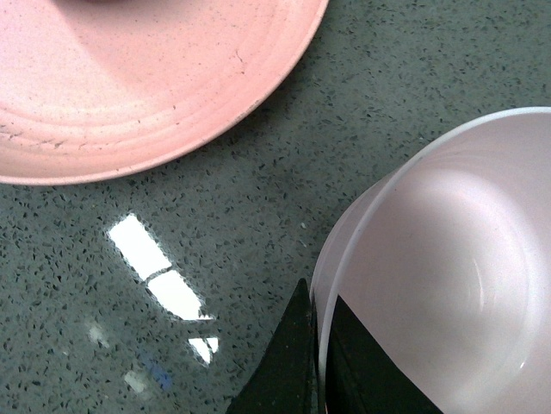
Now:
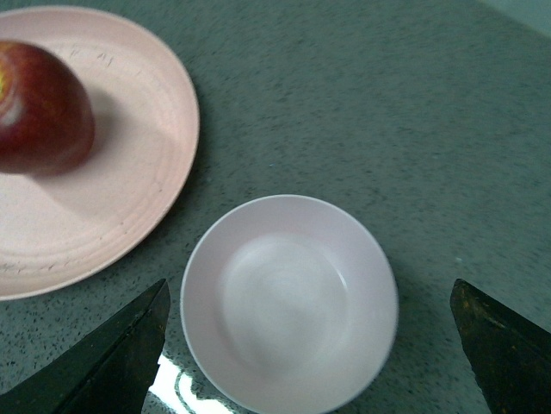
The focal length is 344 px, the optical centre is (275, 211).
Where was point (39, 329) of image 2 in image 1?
[29, 228]
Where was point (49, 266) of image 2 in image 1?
[56, 143]
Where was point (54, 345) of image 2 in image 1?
[48, 257]
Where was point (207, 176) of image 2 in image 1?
[313, 71]
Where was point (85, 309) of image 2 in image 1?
[99, 219]
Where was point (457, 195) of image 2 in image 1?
out of view
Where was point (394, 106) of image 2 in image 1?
out of view
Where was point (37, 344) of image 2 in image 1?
[24, 249]
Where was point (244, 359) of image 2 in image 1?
hidden
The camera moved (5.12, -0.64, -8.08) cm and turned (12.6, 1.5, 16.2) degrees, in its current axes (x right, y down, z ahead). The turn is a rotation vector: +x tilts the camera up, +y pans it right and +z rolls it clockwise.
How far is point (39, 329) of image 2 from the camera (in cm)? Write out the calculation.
Match in image 1: (29, 228)
Lens distortion: small
Corrected for the turn = (29, 228) rotated by (-12.6, -1.5, -16.2) degrees = (27, 382)
Disparity in y = 382 - 329 = 53 px
Pixels from centre = 382 - 211 = 171 px
Depth = (focal length × move down - pixels from centre × move ahead) / disparity = (344 × (-0.64) - 171 × (-8.08)) / 53 = (-220.16 - (-1381.68)) / 53 = 1161.52 / 53 = 21.9 cm
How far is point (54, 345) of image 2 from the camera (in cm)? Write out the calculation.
Match in image 1: (48, 257)
Lens distortion: small
Corrected for the turn = (48, 257) rotated by (-12.6, -1.5, -16.2) degrees = (52, 409)
Disparity in y = 409 - 345 = 64 px
Pixels from centre = 409 - 211 = 198 px
Depth = (focal length × move down - pixels from centre × move ahead) / disparity = (344 × (-0.64) - 198 × (-8.08)) / 64 = (-220.16 - (-1599.84)) / 64 = 1379.68 / 64 = 21.6 cm
